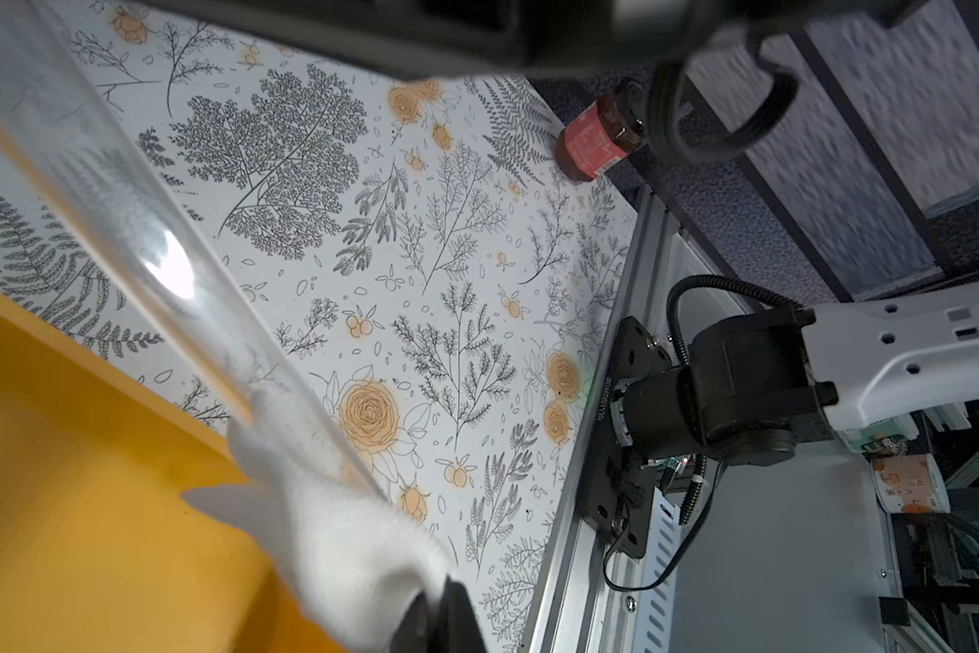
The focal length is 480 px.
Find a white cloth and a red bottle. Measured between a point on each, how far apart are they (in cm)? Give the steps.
White cloth: pixel (348, 578), depth ≈ 9.5 cm
Red bottle: pixel (604, 134), depth ≈ 44.5 cm
Offset across the image ≈ 28.1 cm
Depth offset = 44.5 - 9.5 = 35.0 cm
Total distance = √(offset across the image² + depth offset²) = √(28.1² + 35.0²) = 44.9 cm
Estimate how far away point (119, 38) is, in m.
0.269
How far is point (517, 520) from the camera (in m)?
0.320
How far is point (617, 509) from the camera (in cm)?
36.7
